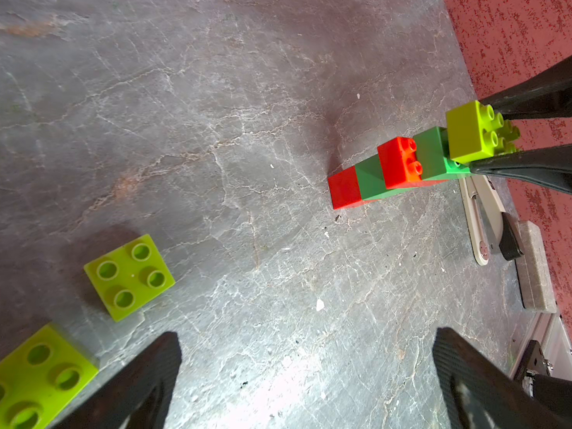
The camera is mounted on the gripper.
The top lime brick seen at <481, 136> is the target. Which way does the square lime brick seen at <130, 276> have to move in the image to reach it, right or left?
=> right
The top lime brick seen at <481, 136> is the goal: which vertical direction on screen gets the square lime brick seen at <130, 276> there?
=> up
